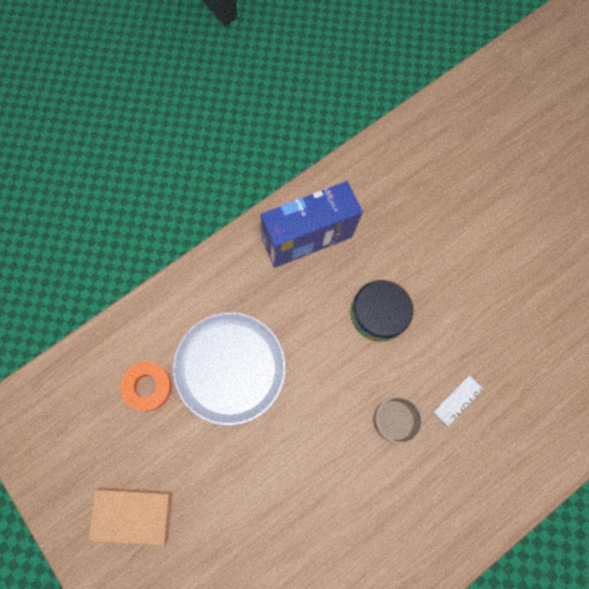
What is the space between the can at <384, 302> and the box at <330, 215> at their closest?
Approx. 79 millimeters
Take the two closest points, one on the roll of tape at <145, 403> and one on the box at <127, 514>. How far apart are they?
Approx. 103 millimeters
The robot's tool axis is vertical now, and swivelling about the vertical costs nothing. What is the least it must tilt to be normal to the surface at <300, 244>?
Approx. 90 degrees
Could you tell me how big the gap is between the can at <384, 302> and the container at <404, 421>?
Approx. 79 millimeters
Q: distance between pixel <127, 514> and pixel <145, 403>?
Approx. 142 millimeters
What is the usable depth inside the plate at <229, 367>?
Approx. 14 millimeters
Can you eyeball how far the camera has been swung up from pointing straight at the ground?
Approx. 15 degrees
